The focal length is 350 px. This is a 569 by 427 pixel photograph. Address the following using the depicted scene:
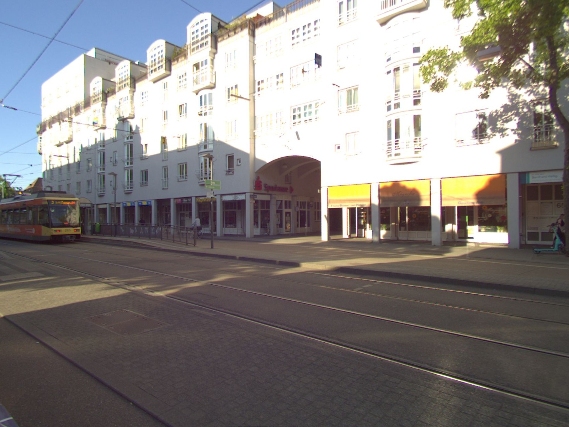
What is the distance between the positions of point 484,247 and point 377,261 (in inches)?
322

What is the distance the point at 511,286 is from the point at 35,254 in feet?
60.1

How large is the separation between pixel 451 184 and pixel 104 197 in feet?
125

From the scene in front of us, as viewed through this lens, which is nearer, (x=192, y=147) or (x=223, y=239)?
(x=223, y=239)

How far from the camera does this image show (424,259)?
532 inches

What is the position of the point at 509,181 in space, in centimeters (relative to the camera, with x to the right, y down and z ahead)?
(1034, -143, 1725)

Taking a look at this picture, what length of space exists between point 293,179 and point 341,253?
16.5 meters

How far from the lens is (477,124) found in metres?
18.1

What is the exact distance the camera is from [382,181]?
821 inches

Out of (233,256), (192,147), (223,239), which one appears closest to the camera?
(233,256)

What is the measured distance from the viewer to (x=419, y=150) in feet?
64.5

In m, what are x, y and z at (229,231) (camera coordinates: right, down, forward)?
(-5.13, 1.60, 32.79)

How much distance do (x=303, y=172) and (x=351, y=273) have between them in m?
22.4

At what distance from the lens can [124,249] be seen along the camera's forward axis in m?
18.3

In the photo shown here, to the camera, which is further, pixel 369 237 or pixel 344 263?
pixel 369 237

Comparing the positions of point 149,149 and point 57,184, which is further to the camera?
point 57,184

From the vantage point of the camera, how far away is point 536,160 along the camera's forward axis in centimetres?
1663

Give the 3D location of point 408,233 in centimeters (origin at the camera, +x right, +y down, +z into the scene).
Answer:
(775, 122, 2305)

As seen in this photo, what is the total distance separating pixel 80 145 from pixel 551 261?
165ft

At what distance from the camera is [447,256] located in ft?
50.3

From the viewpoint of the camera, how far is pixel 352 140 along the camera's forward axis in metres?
22.1

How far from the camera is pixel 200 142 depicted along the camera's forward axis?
30.4 meters

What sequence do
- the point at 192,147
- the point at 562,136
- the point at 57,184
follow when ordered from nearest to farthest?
the point at 562,136 → the point at 192,147 → the point at 57,184
